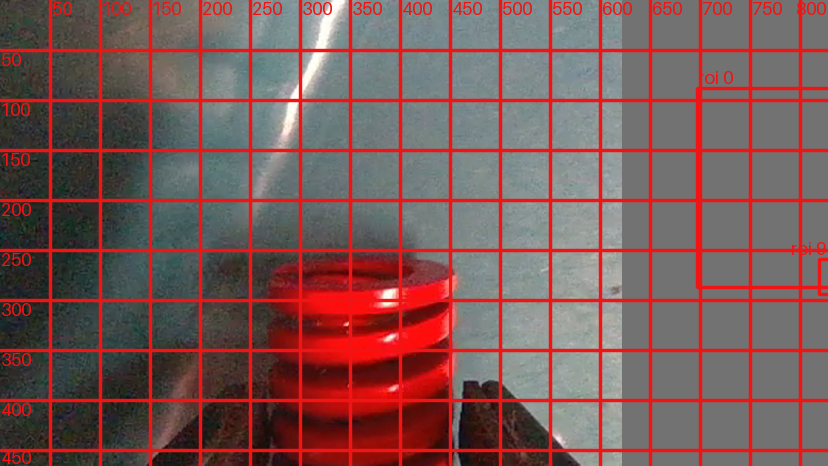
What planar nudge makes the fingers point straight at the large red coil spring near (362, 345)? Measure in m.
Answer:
0.000 m right / 0.018 m up
